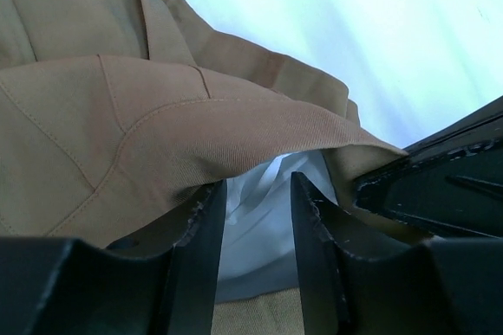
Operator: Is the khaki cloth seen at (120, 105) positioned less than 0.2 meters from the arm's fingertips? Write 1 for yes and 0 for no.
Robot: 1
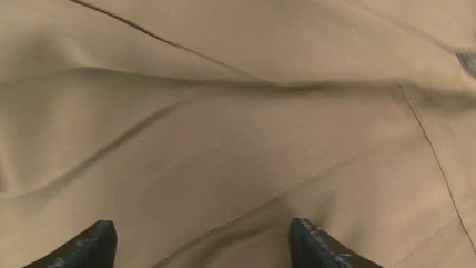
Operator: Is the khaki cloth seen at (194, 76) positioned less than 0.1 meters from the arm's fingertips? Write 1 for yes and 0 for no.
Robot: 1
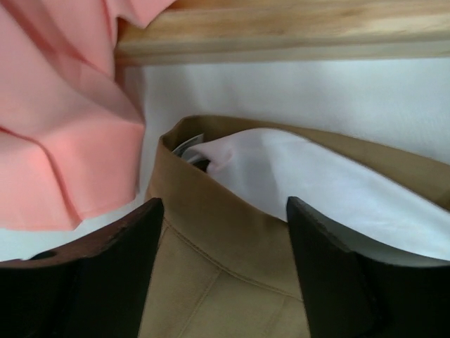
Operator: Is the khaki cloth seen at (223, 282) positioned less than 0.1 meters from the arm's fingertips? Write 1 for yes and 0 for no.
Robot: 1
